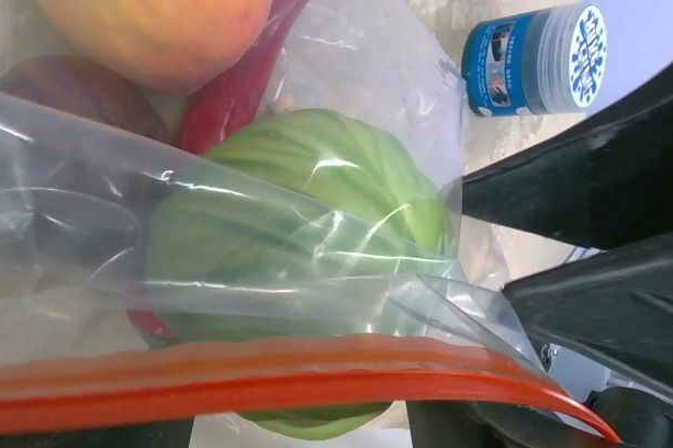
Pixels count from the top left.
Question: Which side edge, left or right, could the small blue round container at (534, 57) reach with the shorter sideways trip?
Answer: Right

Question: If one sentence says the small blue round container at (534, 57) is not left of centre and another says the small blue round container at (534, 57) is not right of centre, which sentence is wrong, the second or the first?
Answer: The second

